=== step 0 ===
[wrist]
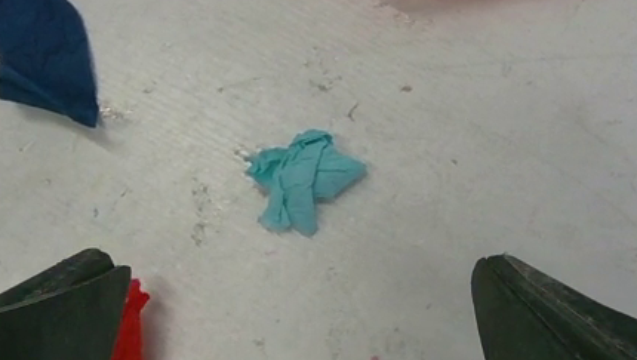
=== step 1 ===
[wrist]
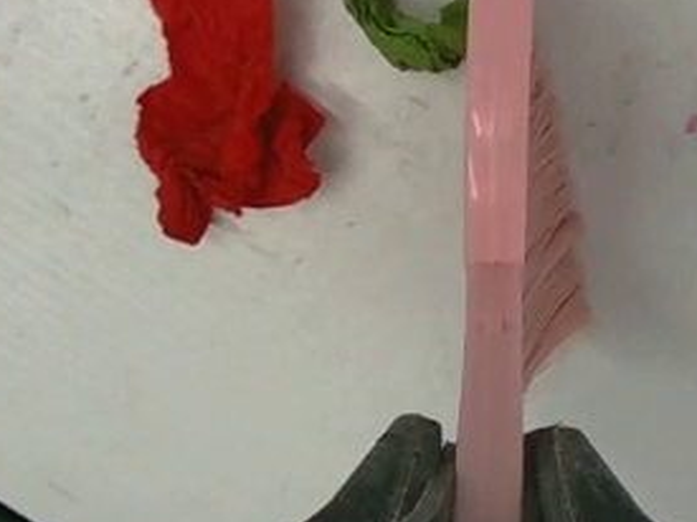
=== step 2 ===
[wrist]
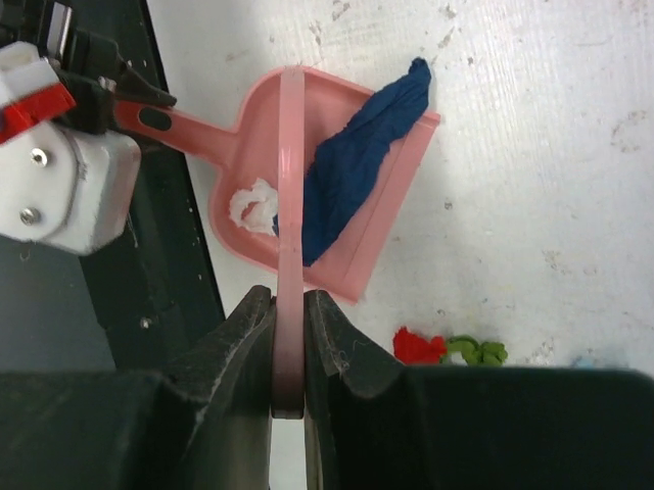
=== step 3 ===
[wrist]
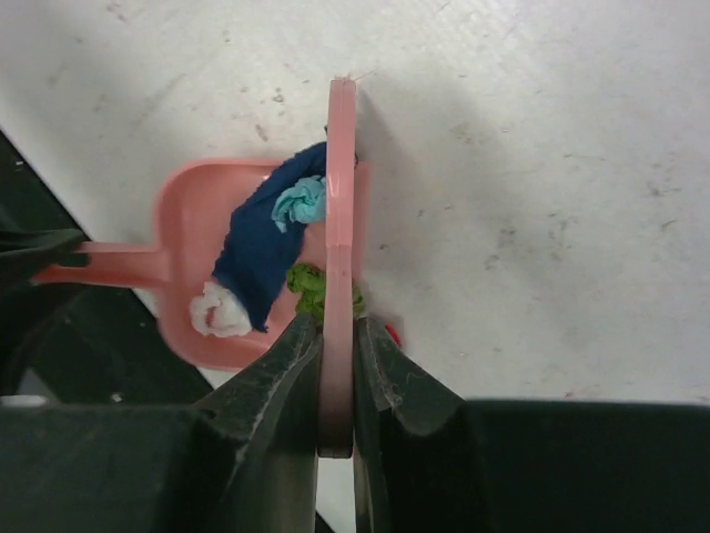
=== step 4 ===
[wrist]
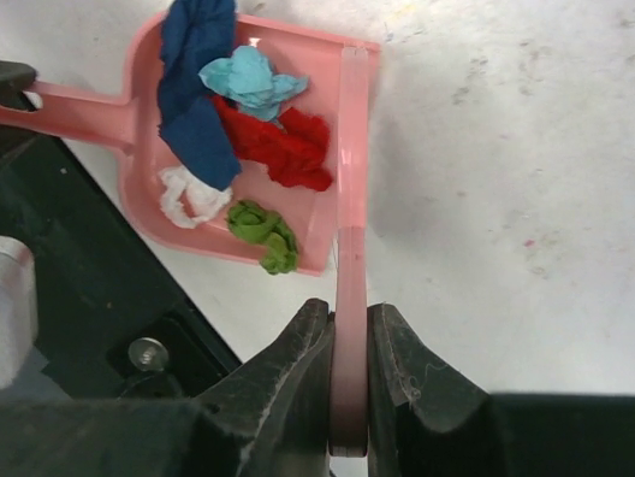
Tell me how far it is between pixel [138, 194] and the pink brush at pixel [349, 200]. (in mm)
192
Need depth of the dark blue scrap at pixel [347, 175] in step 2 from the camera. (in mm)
307
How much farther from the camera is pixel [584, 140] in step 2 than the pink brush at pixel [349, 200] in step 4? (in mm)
123
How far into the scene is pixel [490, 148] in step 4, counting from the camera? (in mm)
301
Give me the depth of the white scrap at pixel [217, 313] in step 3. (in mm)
316
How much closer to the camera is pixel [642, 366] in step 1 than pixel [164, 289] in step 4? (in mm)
80
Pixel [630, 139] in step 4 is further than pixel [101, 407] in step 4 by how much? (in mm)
252
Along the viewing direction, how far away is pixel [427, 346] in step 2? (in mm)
329
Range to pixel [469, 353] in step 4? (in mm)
352
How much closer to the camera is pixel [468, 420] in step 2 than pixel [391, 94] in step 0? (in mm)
287
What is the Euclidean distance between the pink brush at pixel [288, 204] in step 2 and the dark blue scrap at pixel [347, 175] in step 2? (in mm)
151
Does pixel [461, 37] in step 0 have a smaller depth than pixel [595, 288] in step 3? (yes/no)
No
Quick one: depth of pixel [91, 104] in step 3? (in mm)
311
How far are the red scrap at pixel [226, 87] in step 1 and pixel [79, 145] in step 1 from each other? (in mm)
47
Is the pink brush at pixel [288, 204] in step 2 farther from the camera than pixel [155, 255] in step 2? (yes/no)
No
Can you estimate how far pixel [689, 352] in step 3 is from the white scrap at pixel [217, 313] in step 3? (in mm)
288
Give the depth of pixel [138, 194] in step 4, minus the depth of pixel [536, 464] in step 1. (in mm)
196
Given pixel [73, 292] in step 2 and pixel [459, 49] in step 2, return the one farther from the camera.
pixel [73, 292] in step 2
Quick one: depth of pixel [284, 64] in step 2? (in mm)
320
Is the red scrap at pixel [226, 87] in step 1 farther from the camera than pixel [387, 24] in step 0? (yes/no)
No
